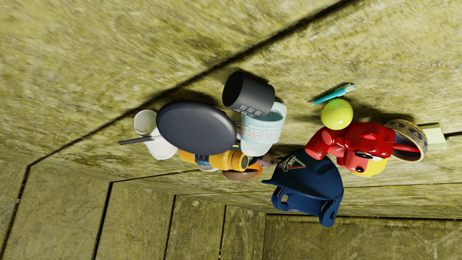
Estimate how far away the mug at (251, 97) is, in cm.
65.8
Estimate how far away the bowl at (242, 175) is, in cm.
106.0
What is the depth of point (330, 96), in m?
0.665
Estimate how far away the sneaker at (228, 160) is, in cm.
115.6
